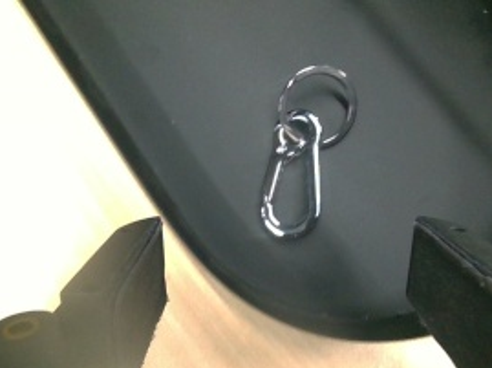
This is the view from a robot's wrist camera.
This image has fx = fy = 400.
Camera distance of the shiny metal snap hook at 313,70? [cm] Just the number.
15.9
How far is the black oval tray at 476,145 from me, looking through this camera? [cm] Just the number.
15.5
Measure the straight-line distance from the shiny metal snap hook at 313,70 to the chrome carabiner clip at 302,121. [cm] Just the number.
2.1
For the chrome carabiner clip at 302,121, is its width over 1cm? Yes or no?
yes
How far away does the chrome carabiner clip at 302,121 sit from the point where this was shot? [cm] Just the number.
15.8
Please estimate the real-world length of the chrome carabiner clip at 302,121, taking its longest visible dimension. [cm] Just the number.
4.9
